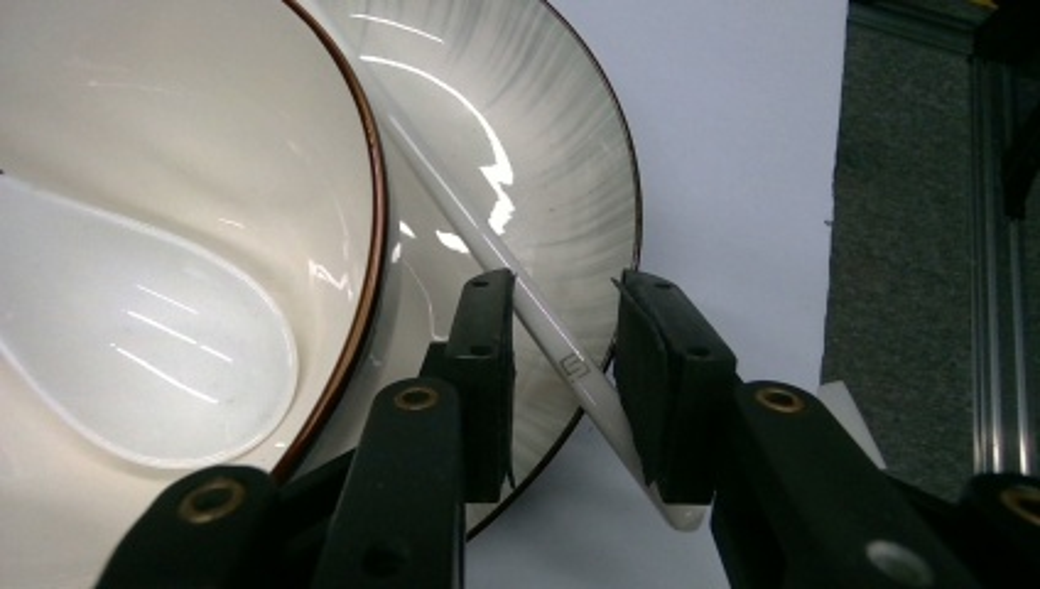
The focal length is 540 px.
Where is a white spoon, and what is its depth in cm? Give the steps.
Pixel: (133, 369)
Endpoints: (88, 438), (167, 235)
Apparent span = sqrt((167 - 88)^2 + (438 - 235)^2) = 218 px
Real span ≈ 4.4 cm
Distance from the camera = focal length * real span / apparent span = 540 * 4.4 / 218 = 10.9 cm
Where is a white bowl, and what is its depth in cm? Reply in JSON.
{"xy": [185, 185], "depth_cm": 12.0}
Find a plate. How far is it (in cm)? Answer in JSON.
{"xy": [577, 207], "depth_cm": 13.6}
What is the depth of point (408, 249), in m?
0.144
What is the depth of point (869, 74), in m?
1.003
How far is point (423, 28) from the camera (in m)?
0.157
